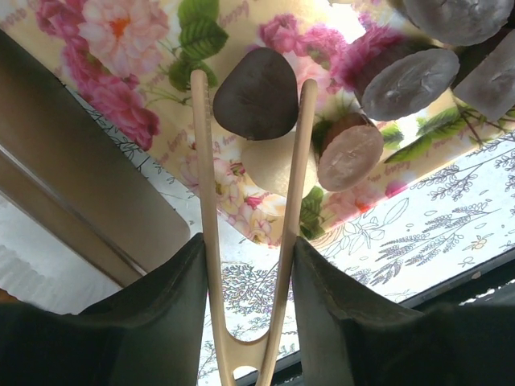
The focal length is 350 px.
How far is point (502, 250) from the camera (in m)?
0.221
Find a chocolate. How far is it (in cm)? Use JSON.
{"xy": [256, 96], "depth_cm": 11.9}
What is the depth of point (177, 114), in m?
0.147
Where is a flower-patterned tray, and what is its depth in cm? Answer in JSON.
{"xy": [123, 47], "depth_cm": 12.9}
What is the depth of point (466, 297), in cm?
25.1
